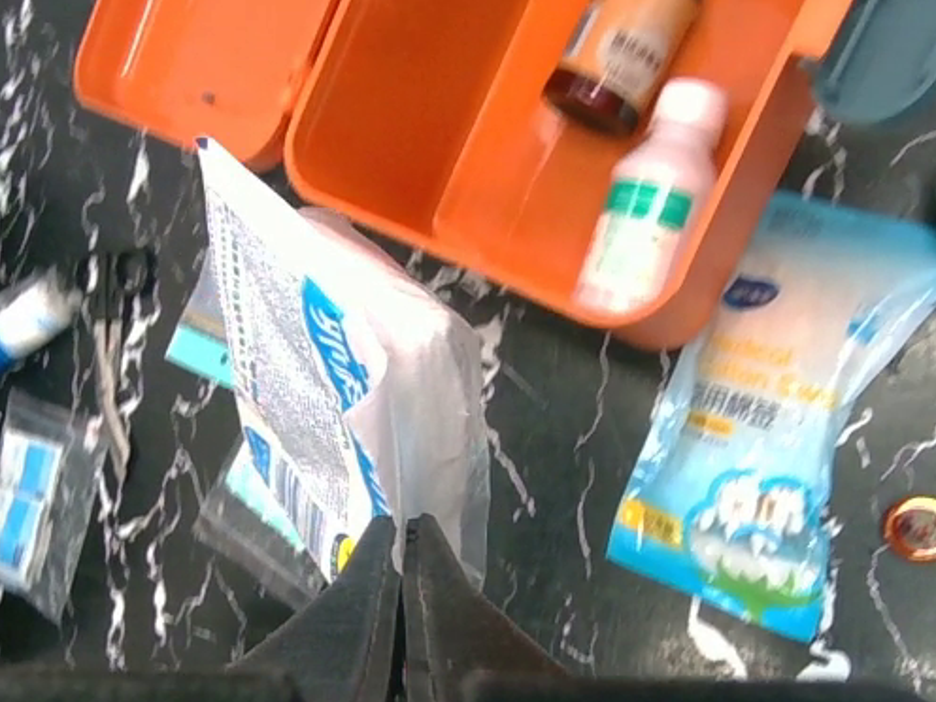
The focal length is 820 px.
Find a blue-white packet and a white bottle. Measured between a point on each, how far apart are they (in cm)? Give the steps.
Blue-white packet: pixel (848, 276), depth: about 32.0 cm
White bottle: pixel (663, 178), depth: about 32.4 cm
Offset in the image plane: about 8.2 cm
Depth offset = 32.4 - 32.0 = 0.4 cm
Straight-line distance = sqrt(offset in the image plane^2 + depth offset^2) = sqrt(8.2^2 + 0.4^2) = 8.2 cm
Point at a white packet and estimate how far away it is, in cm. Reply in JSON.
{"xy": [353, 353], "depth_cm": 13.7}
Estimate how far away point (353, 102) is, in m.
0.33
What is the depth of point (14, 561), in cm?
51.8
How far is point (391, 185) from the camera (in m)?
0.37
